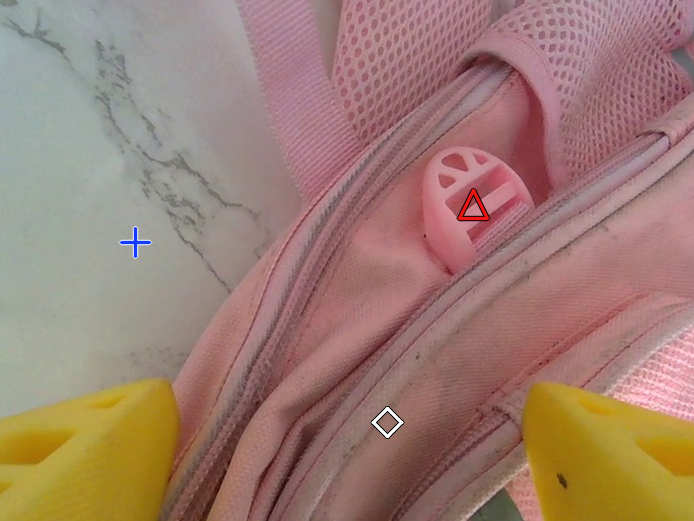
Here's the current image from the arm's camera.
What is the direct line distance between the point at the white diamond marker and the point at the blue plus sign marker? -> roughly 7.3 cm
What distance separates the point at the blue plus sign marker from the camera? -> roughly 11.1 cm
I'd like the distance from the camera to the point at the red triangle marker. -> roughly 11.3 cm
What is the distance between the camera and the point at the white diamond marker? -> roughly 9.3 cm
